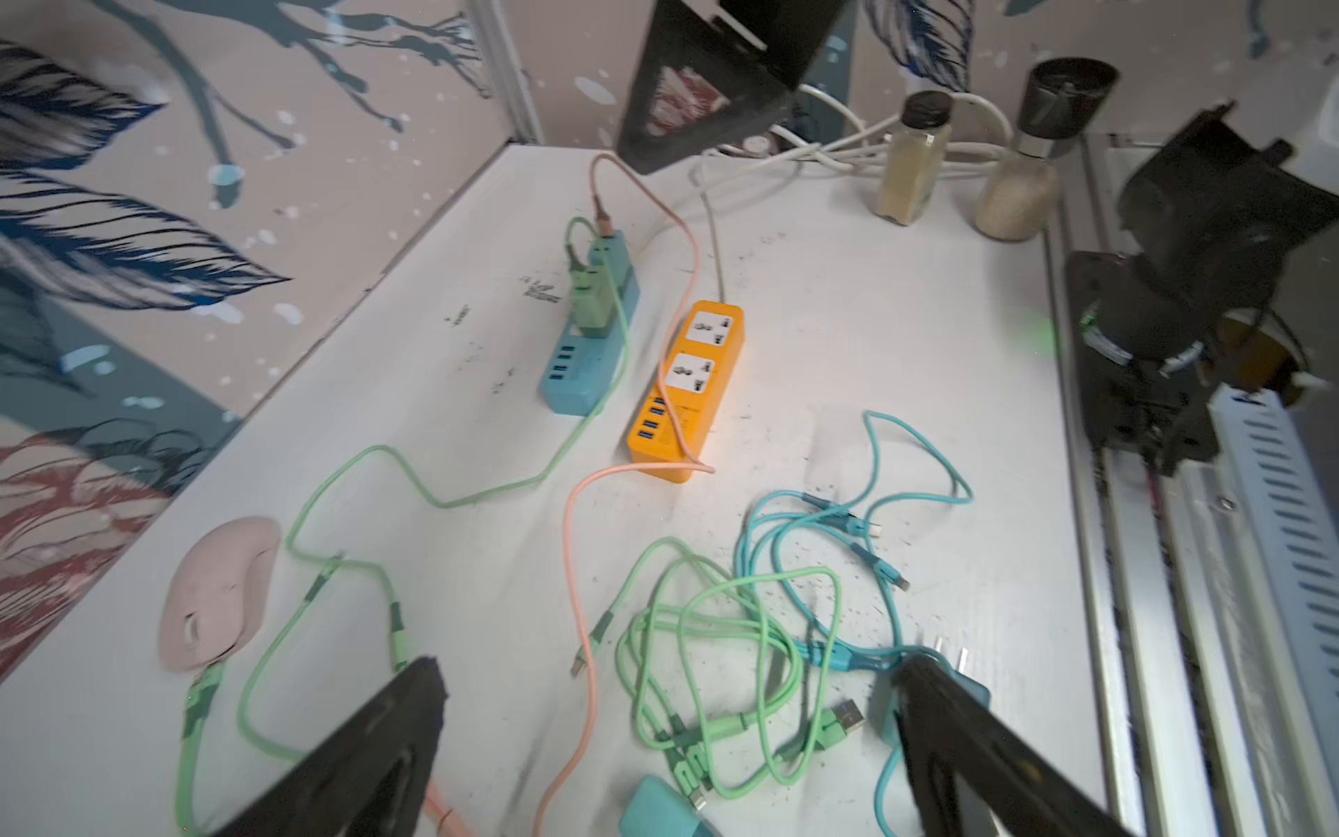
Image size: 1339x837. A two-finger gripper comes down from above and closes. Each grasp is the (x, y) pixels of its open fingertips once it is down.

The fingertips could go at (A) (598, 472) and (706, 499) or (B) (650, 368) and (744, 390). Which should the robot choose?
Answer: B

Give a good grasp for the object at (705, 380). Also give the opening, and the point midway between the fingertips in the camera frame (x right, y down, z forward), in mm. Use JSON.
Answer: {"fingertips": [[649, 384], [734, 400]], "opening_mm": 77, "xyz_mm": [21, -14, 405]}

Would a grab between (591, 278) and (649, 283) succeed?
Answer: No

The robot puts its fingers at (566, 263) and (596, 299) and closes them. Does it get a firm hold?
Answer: Yes

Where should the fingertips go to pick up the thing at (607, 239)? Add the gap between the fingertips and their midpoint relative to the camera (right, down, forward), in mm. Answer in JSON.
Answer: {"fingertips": [[565, 307], [585, 250]], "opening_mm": 69, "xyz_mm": [-76, -104, 395]}

